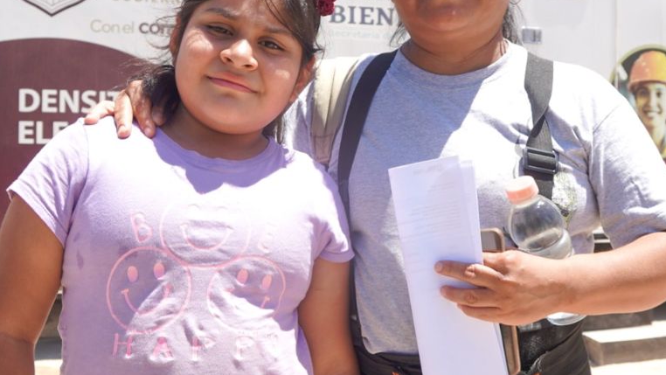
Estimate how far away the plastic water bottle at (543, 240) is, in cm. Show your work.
Edges: (515, 178), (580, 321)
Real span: about 26.8 cm
Span in pixels = sqrt((580 - 515)^2 + (321 - 178)^2) = 157 px
Focal length: about 810 px
Distance = focal length * real span / span in pixels = 810 * 26.8 / 157 = 138.3 cm
